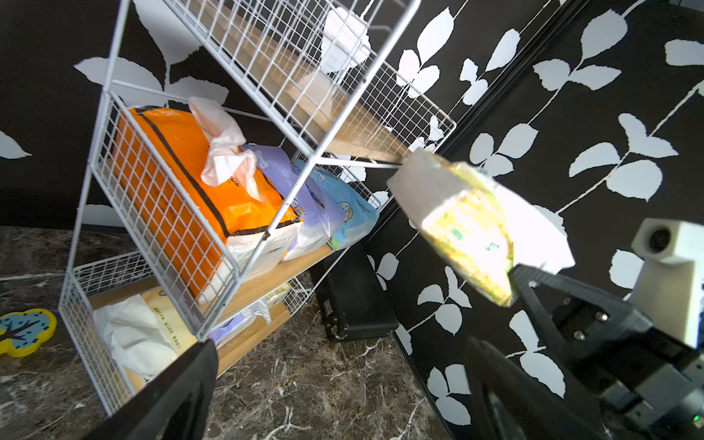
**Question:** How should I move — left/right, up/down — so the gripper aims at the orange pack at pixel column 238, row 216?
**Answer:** 8.2 cm left, 0.2 cm up

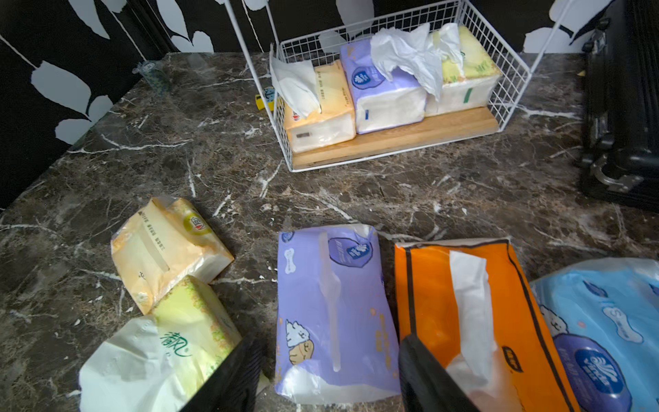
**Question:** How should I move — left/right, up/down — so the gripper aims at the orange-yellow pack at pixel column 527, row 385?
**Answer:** 11.4 cm right, 5.3 cm down

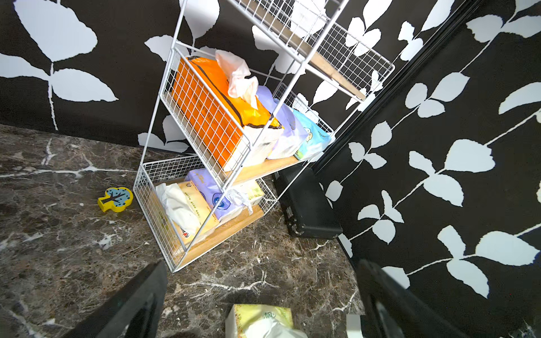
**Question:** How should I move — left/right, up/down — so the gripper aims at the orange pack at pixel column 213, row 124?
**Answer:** 6.9 cm left, 1.9 cm up

